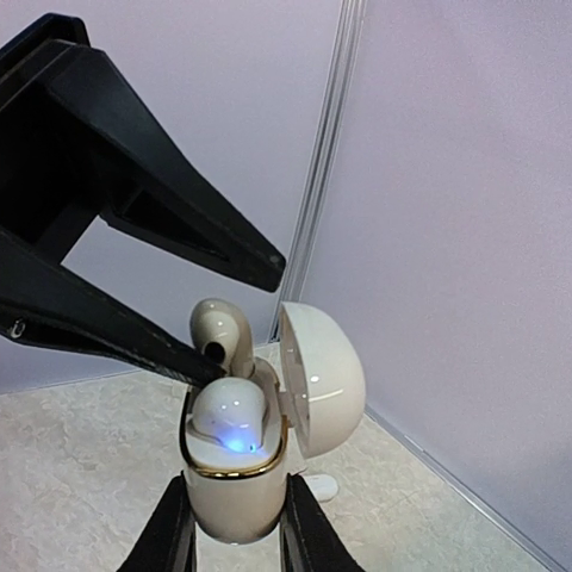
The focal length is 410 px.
Q: Taking the lid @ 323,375 as the starting point, is the charging case @ 236,489 up or down in the frame?
A: down
Q: Relative to the lid, is the white earbud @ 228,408 on the left or the right in the image?
A: left
Q: If the lid stays put, which way does the charging case @ 236,489 go to reach it, right or left?
A: right
